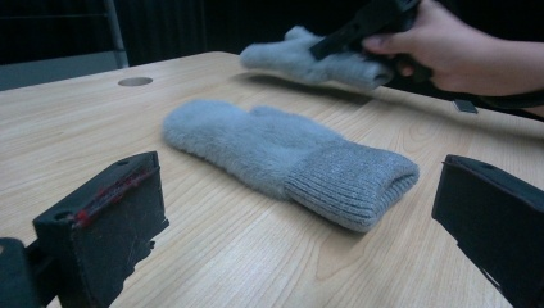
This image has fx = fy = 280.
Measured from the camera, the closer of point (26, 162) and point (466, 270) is point (466, 270).
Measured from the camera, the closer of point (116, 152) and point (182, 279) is point (182, 279).
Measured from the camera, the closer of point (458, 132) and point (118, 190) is point (118, 190).
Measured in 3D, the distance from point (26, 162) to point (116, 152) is 7 cm.
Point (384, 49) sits 32 cm from the camera.
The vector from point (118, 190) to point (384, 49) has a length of 33 cm.
